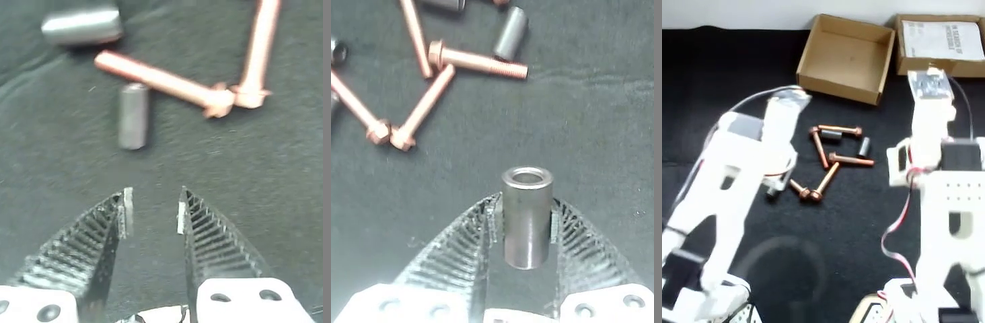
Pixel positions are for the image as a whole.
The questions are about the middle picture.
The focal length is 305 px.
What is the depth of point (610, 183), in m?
0.25
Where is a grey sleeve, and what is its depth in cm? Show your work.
Pixel: (527, 232)
Endpoints: (527, 166), (529, 269)
Apparent size = √((529 − 527)² + (269 − 166)²) = 103 px
Physical size ≈ 4.1 cm
Distance = focal length × physical size / apparent size = 305 × 4.1 / 103 = 12.1 cm
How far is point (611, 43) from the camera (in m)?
0.24
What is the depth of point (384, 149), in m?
0.26
